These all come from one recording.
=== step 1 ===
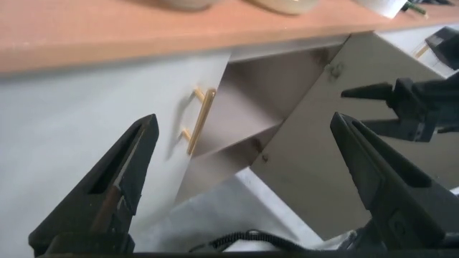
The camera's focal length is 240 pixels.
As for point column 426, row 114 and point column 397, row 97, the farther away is point column 397, row 97.
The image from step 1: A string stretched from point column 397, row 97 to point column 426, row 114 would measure 6.6 centimetres.
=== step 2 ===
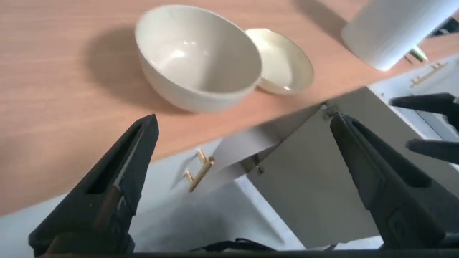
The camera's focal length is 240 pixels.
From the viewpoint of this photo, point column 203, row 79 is 32.6 centimetres away.
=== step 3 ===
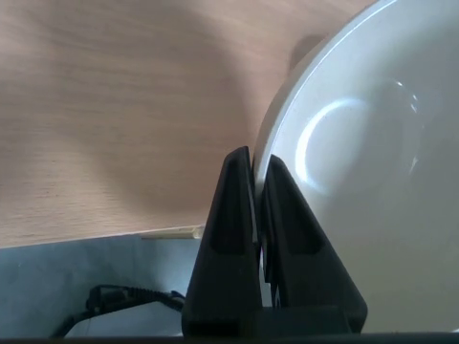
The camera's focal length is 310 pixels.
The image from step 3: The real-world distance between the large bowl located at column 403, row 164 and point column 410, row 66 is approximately 5.5 centimetres.
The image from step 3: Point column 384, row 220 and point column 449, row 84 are 7.9 centimetres apart.
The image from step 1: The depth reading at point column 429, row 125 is 31.1 centimetres.
